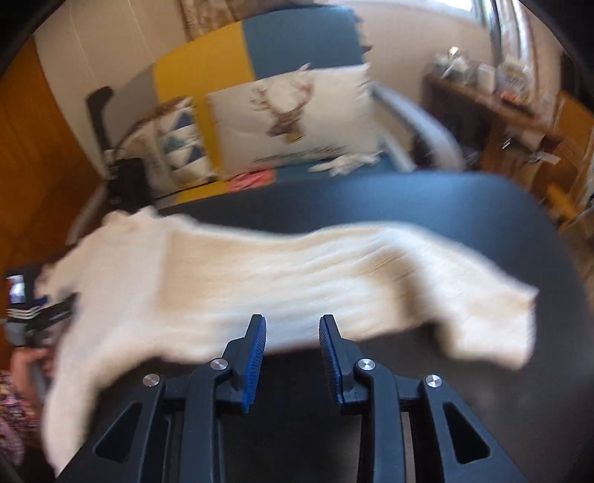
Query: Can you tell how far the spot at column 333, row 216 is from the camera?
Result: 26.2 centimeters
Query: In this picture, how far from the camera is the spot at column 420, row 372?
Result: 14.5 centimeters
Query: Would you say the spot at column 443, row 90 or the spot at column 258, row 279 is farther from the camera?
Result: the spot at column 443, row 90
